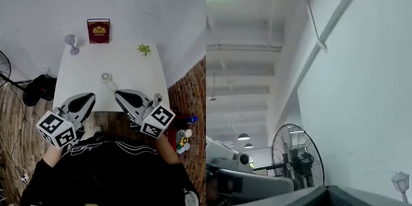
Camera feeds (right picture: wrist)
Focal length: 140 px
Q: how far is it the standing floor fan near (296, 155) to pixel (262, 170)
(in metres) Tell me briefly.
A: roughly 1.63 m
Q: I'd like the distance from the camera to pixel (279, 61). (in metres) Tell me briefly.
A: Roughly 3.19 m from the viewpoint.
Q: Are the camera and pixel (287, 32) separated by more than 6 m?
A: No.
